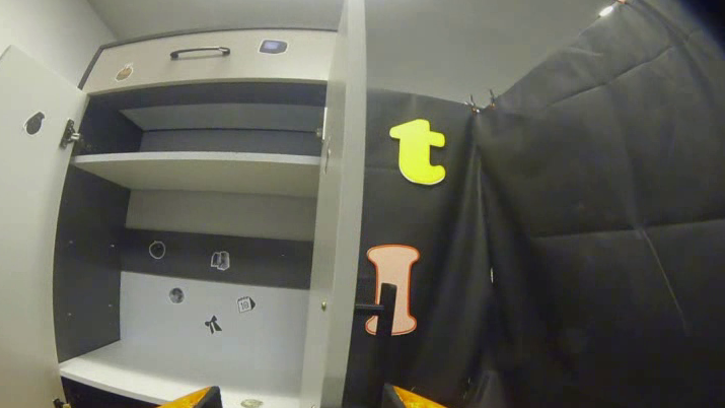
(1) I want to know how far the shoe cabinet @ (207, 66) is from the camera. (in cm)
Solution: 47.4 cm
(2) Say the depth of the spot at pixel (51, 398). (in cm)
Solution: 24.8 cm
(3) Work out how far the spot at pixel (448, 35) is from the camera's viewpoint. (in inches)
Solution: 47.8 in
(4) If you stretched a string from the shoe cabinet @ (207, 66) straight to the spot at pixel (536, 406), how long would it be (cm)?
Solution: 105.1 cm
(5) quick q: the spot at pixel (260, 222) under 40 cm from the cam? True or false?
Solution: false
